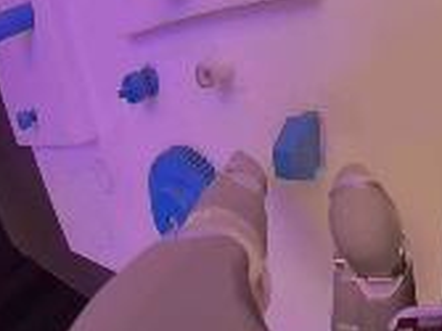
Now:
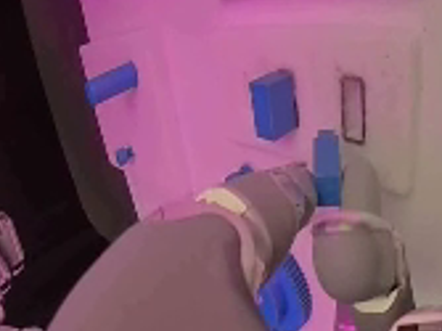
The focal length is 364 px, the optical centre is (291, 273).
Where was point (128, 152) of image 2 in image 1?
[30, 115]
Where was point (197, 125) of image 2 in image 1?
[94, 48]
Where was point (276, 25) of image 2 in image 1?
out of view
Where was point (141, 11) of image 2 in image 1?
out of view
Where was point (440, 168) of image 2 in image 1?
out of view
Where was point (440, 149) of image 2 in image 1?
out of view
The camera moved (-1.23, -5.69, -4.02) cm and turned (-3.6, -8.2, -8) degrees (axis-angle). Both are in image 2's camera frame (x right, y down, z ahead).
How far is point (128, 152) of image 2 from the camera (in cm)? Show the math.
Same point in image 1: (30, 115)
Lens distortion: too large to triangulate
Estimated depth ≈ 29.2 cm
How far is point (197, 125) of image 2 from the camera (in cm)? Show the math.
Same point in image 1: (94, 48)
Lens distortion: too large to triangulate
Estimated depth ≈ 23.5 cm
